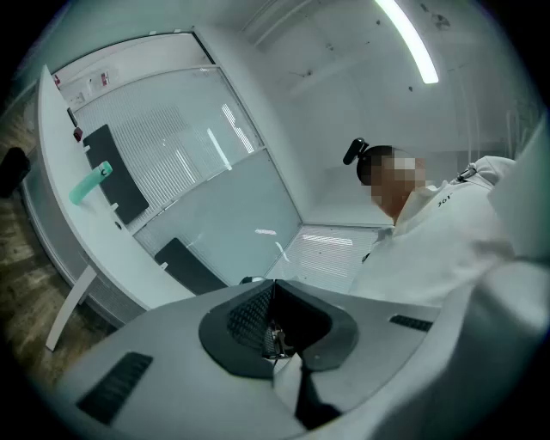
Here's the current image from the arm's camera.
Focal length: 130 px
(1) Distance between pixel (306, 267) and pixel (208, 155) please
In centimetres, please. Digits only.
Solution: 154.8
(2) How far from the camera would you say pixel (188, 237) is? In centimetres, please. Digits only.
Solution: 97.9
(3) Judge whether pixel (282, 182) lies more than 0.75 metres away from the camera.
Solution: yep
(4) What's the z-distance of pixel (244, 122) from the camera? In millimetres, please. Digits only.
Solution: 1317
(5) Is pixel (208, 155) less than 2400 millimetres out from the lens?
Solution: yep
